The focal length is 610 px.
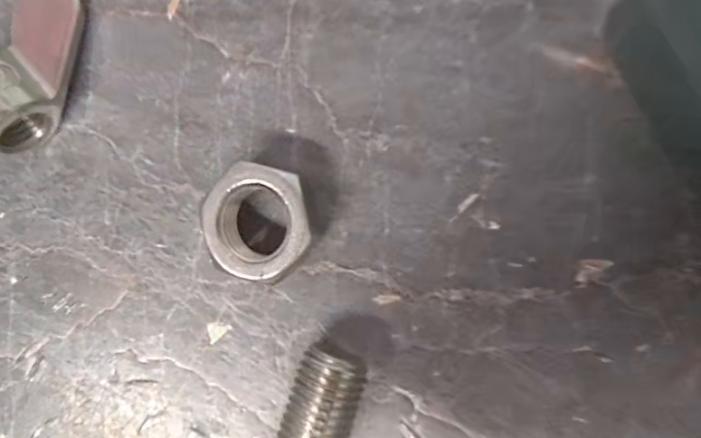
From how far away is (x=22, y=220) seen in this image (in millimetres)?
152

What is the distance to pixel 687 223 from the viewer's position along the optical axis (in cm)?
13.2

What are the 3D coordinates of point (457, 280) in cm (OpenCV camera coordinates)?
(2.5, 1.4, 13.9)

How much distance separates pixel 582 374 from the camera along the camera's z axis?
0.448 ft

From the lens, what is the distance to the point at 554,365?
0.450 feet

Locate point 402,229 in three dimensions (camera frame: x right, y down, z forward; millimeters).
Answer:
(12, 3, 140)

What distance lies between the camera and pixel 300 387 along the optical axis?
136 millimetres

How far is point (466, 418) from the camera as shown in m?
0.140

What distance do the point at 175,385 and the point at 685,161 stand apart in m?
0.127

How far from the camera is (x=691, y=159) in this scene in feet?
0.426

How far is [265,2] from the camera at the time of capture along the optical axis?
0.142 metres

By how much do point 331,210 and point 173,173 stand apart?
0.039 metres

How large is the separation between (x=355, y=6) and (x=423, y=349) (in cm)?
7.5

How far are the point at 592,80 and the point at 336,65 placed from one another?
0.185 ft

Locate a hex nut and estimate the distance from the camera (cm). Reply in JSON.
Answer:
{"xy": [253, 219], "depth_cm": 14.3}
